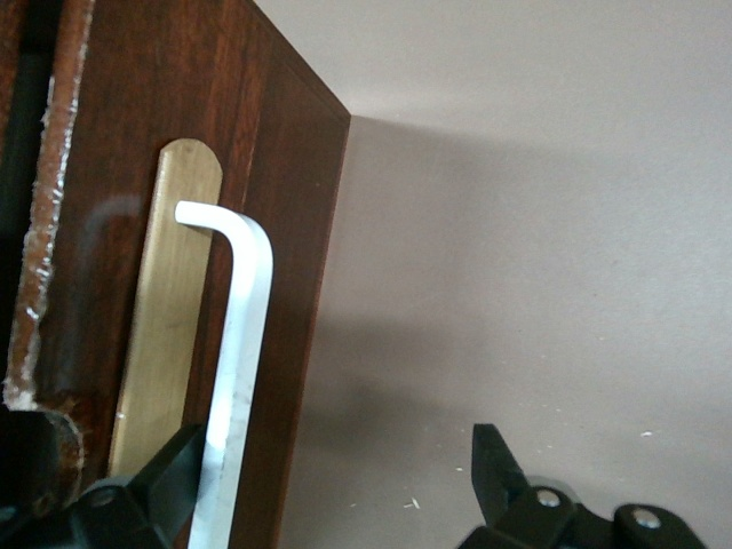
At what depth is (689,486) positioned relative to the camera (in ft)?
0.73

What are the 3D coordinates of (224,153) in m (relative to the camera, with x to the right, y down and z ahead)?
(-0.056, -0.049, 0.171)

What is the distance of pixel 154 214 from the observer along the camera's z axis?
0.14 metres

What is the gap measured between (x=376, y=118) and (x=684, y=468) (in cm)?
26.1

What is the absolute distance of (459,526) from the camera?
25.6cm

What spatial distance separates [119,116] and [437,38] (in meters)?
0.22

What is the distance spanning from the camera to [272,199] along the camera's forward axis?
0.21 metres

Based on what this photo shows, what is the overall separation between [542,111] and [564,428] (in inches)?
7.05

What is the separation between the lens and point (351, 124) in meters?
0.29

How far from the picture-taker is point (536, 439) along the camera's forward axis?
0.806 feet

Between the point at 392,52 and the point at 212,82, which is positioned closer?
the point at 212,82

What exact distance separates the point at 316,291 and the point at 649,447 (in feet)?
0.67

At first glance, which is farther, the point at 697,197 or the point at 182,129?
the point at 697,197

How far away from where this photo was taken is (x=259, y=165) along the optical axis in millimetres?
197

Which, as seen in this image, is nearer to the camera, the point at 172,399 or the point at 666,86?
the point at 172,399

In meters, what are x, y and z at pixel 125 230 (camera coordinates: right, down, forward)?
(-0.072, -0.014, 0.130)

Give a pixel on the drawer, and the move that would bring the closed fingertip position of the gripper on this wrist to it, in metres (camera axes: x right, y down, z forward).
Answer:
[280, 219], offset (-0.035, -0.093, 0.061)

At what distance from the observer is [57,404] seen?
117 millimetres
